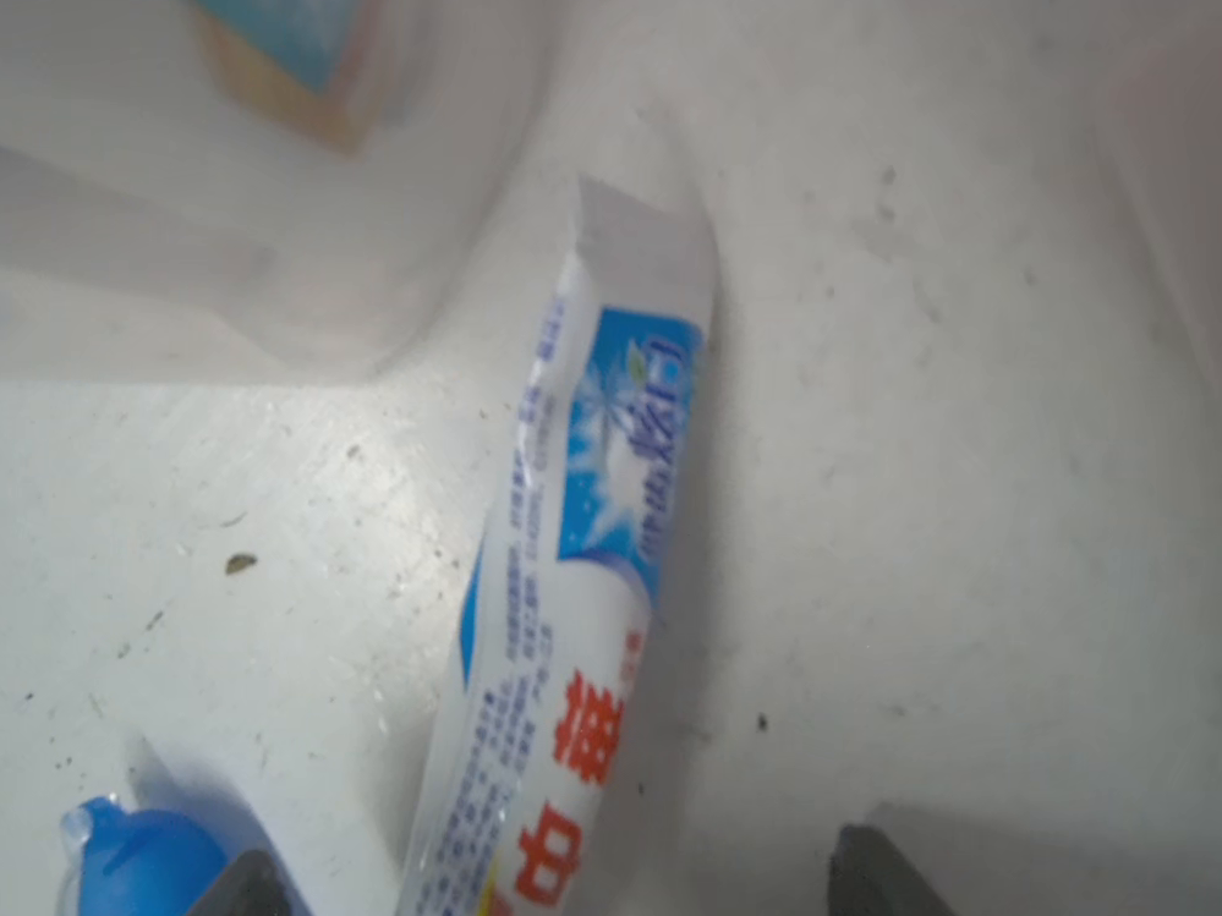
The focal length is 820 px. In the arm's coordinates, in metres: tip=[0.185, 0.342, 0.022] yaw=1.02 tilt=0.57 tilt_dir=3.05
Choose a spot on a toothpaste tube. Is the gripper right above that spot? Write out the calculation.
Toothpaste tube: pixel (592, 570)
Spot straight below the gripper: (529, 858)
Offset right in the picture ≈ 0.012 m
Offset up in the picture ≈ 0.036 m
Picture right, in the arm's axes = (cos(yaw), sin(yaw)) = (cos(1.02), sin(1.02)) = (0.523, 0.852)
Picture up, in the arm's axes = (-sin(yaw), cos(yaw)) = (-0.852, 0.523)
Move = offset right · picture right + offset up · picture up = 0.012 · (0.523, 0.852) + 0.036 · (-0.852, 0.523) = (-0.024, 0.029) m
Target = tip + move = (0.185, 0.342) + (-0.024, 0.029) = (0.161, 0.371) m
Distance to move = √((-0.024)² + 0.029²) = 0.038 m
Lined up (within 0.02 m)? 0.038 ≥ 0.02, so no
